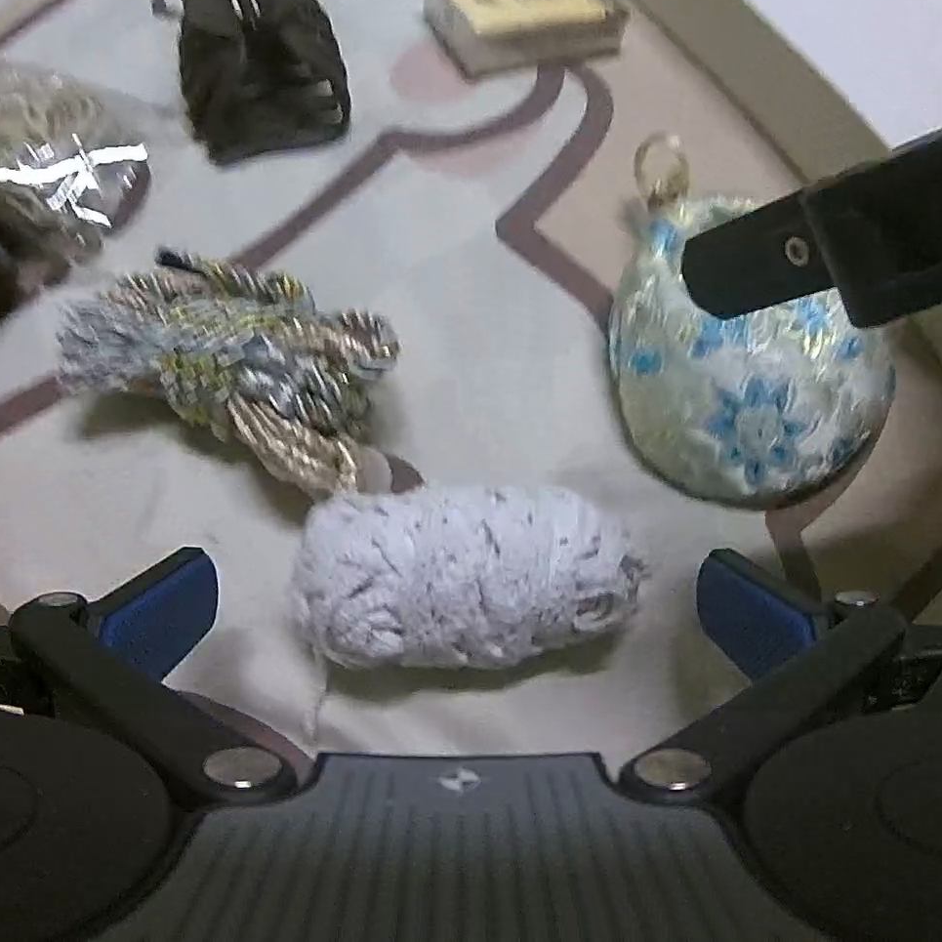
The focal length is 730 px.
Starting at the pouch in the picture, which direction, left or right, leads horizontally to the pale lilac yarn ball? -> Left
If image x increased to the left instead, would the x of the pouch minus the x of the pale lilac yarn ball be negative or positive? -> Negative
